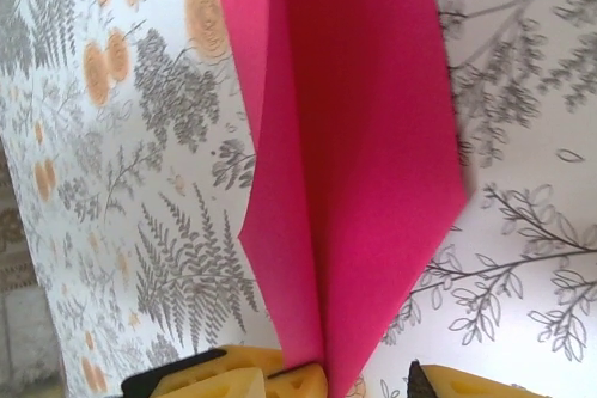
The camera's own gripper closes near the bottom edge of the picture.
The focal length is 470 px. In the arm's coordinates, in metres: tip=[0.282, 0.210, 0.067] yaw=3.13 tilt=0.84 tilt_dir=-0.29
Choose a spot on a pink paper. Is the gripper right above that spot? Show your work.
Pink paper: at (366, 100)
Spot straight below the gripper: (482, 301)
Gap right in the image ≈ -0.040 m
Gap up in the image ≈ 0.056 m
Image right, in the arm's axes = (cos(yaw), sin(yaw)) = (cos(3.13), sin(3.13)) = (-1.000, 0.012)
Image up, in the arm's axes = (-sin(yaw), cos(yaw)) = (-0.012, -1.000)
Move = gap right × image right + gap up × image up = -0.040 × (-1.000, 0.012) + 0.056 × (-0.012, -1.000) = (0.039, -0.056) m
Target = tip + move = (0.282, 0.210) + (0.039, -0.056) = (0.321, 0.154) m
Distance to move = √(0.039² + (-0.056)²) = 0.068 m
Lined up (within 0.02 m)? 0.068 ≥ 0.02, so no
